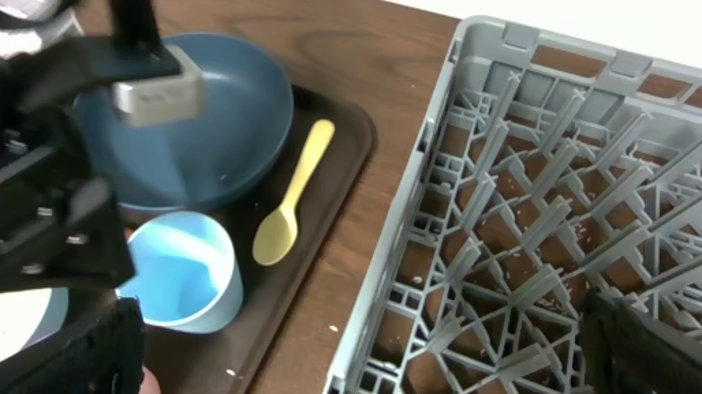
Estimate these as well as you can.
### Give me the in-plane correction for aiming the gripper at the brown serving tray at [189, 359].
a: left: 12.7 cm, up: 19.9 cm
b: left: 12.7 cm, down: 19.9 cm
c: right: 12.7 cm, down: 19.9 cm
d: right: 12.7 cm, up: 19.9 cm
b: left: 12.7 cm, down: 19.9 cm

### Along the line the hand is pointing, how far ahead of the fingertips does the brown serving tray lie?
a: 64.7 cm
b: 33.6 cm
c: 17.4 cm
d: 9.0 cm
c: 17.4 cm

